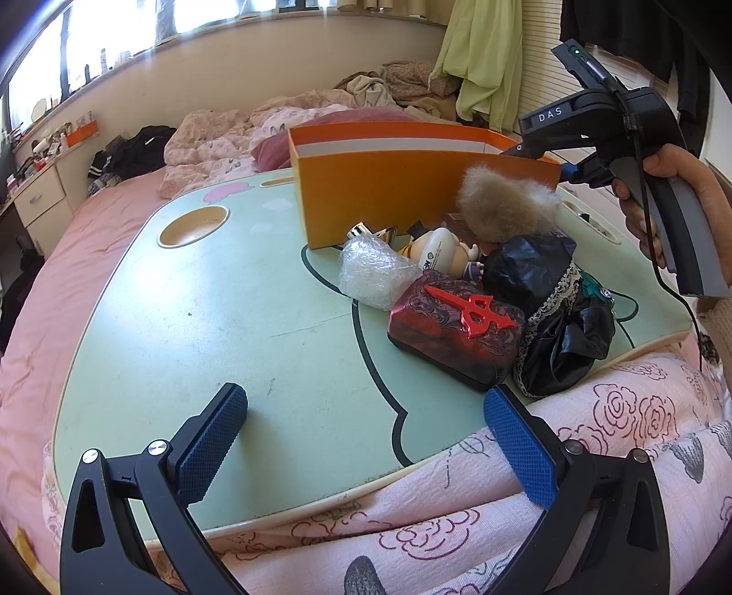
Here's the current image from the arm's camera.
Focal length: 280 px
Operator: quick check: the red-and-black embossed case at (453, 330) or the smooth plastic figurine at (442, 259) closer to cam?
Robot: red-and-black embossed case
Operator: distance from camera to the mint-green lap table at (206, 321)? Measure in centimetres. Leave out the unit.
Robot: 14.6
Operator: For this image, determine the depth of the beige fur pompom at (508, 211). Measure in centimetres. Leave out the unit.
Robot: 14.4
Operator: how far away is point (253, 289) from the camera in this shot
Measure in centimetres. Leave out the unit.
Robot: 16.4
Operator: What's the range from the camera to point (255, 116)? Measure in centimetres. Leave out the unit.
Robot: 84.2
